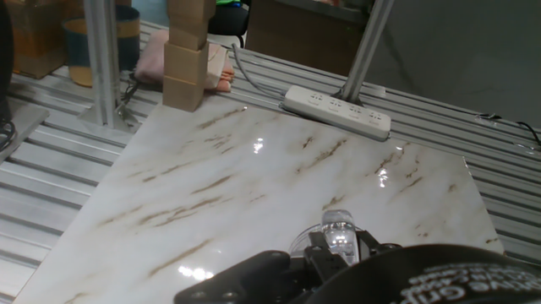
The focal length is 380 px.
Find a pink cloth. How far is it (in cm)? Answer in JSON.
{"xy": [149, 70], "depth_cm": 73.4}
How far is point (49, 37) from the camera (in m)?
0.700
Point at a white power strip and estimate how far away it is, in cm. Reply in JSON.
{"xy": [307, 102], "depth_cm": 77.5}
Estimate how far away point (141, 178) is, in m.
0.555
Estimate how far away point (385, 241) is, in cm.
55.5
